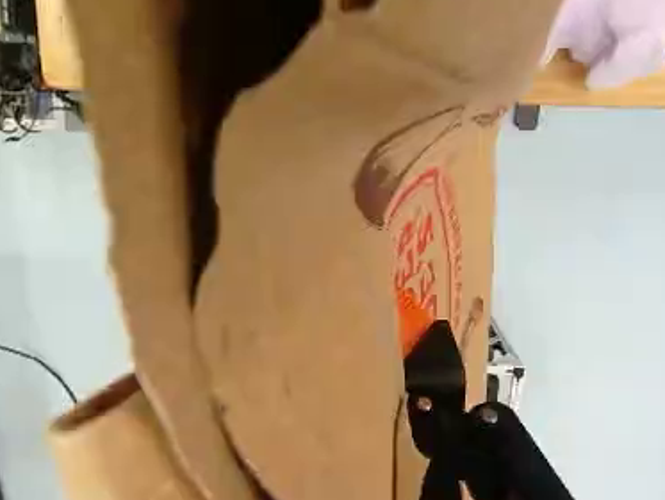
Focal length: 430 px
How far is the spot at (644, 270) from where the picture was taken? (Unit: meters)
It's about 1.30 m away.
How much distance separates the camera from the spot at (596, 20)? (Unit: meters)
About 0.48 m from the camera.
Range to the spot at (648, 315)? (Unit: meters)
The depth is 1.33 m.
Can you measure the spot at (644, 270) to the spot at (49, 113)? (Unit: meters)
Estimated: 1.92 m.
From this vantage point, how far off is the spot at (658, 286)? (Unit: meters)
1.30 m, roughly.
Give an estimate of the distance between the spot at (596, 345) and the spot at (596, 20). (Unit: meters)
Around 1.23 m, point to point.
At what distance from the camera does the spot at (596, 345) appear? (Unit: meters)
1.38 m from the camera.
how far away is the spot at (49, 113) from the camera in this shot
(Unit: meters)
I'd say 1.35 m.
